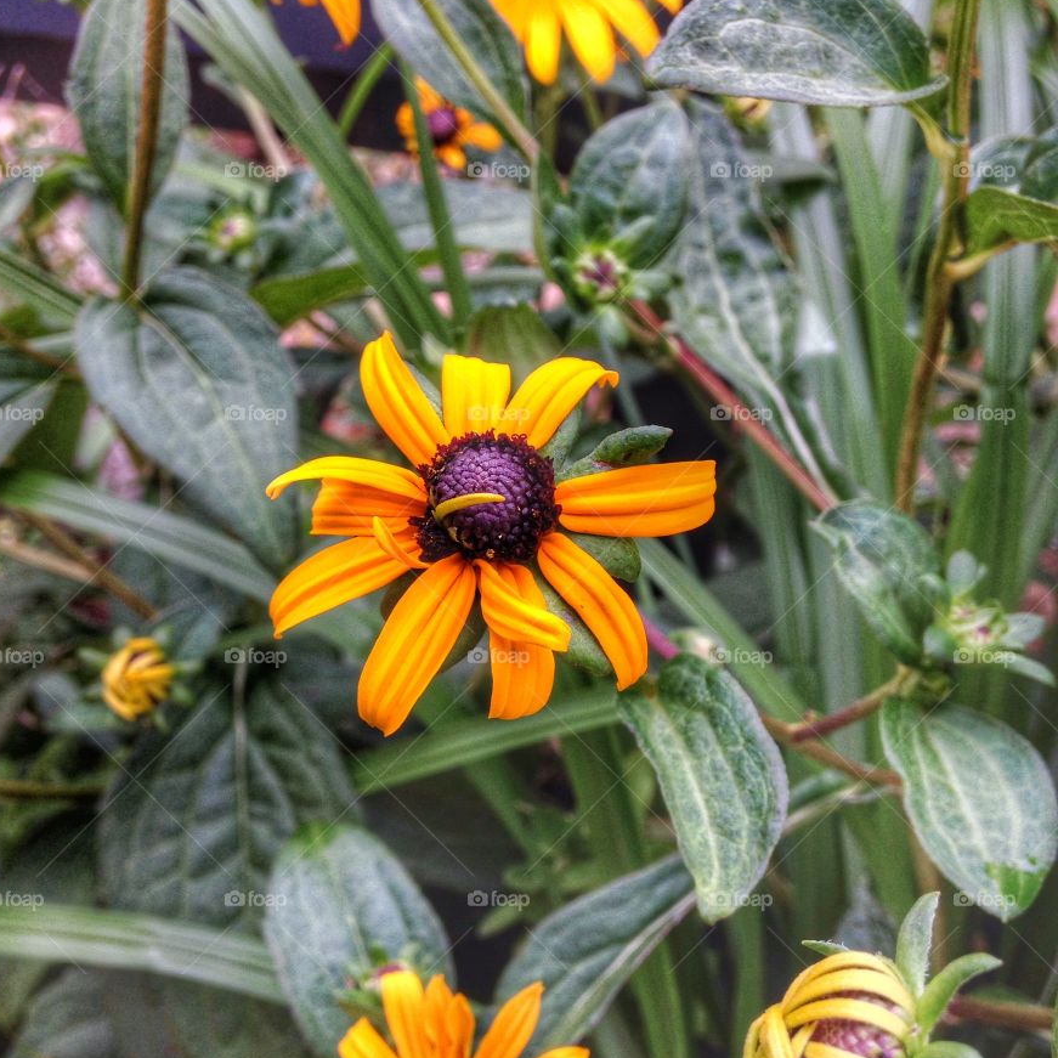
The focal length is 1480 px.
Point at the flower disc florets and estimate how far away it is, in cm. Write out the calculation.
Position in the image: (492, 497)
Endpoints: (419, 524), (554, 479)
Apparent size = sqrt((554 - 419)**2 + (524 - 479)**2) = 142 px
Physical size ~ 1.8 cm
Depth = focal length * physical size / apparent size = 1480 * 1.8 / 142 = 18.8 cm
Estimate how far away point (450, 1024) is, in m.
0.243
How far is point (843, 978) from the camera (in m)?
0.173
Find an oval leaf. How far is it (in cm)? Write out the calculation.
Position in the image: (798, 40)
Endpoints: (668, 34), (926, 46)
Apparent size = sqrt((926 - 668)**2 + (46 - 34)**2) = 258 px
Physical size ~ 3.6 cm
Depth = focal length * physical size / apparent size = 1480 * 3.6 / 258 = 20.7 cm
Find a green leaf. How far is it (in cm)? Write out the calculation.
Position in the image: (202, 396)
Endpoints: (146, 300), (292, 546)
Apparent size = sqrt((292 - 146)**2 + (546 - 300)**2) = 286 px
Physical size ~ 5.2 cm
Depth = focal length * physical size / apparent size = 1480 * 5.2 / 286 = 26.9 cm
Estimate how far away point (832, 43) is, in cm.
20.9
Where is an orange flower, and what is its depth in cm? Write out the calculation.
Position in the image: (480, 530)
Endpoints: (278, 586), (713, 474)
Apparent size = sqrt((713 - 278)**2 + (586 - 474)**2) = 449 px
Physical size ~ 5.7 cm
Depth = focal length * physical size / apparent size = 1480 * 5.7 / 449 = 18.8 cm
